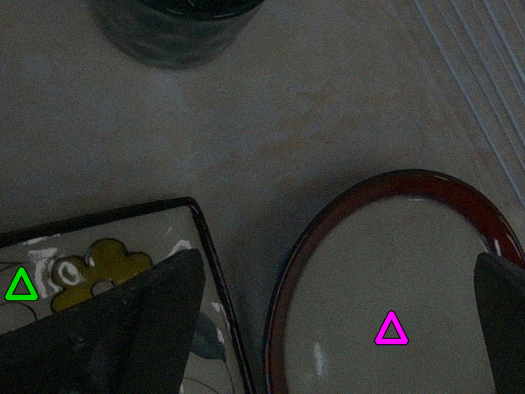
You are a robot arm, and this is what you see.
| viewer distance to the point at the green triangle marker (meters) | 0.23 |
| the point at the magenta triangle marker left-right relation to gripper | right |
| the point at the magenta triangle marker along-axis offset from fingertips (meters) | 0.05 |
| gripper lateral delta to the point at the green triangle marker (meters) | 0.15 to the left |
